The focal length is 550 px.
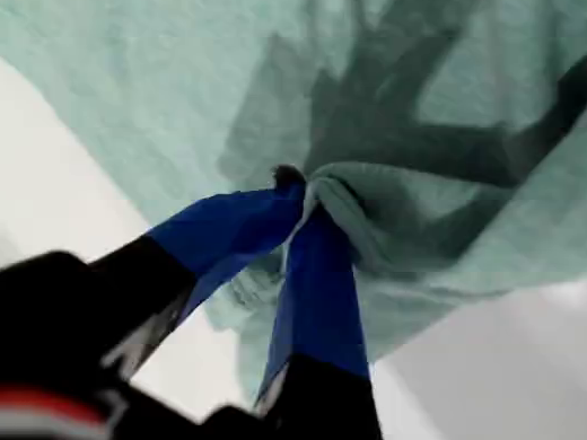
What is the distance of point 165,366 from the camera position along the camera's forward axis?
0.261 meters

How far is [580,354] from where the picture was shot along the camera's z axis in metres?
0.149

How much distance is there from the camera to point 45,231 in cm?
28.2

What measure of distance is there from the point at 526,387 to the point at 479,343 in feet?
0.058

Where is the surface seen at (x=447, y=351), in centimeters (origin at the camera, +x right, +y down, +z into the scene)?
(4.8, 4.1, 17.0)

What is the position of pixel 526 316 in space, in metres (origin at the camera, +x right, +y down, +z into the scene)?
(0.065, 0.027, 0.153)

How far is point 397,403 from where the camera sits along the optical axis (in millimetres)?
186

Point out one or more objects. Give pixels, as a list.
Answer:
- mint cloth [394,219]

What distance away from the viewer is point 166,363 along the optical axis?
0.260 m

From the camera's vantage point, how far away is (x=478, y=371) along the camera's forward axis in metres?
0.166

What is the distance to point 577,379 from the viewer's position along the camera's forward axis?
0.497 ft

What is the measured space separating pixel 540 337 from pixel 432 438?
0.175ft

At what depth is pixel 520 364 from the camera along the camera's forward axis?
158 millimetres

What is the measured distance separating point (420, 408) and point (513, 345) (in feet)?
0.134
